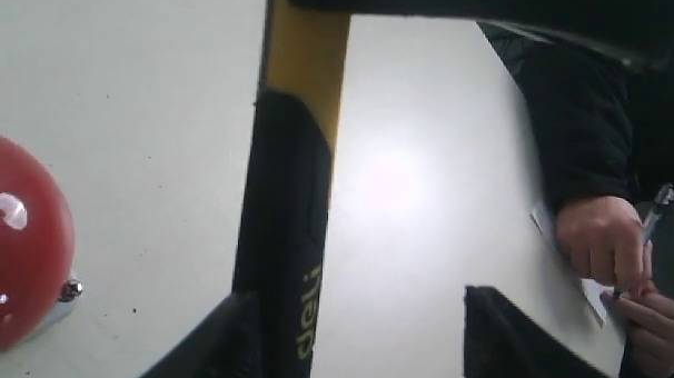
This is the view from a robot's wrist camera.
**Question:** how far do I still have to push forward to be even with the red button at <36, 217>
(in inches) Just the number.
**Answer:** 2.8

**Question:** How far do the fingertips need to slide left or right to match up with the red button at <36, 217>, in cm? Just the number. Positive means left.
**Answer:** 10.9

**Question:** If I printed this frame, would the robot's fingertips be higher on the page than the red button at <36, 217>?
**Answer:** no

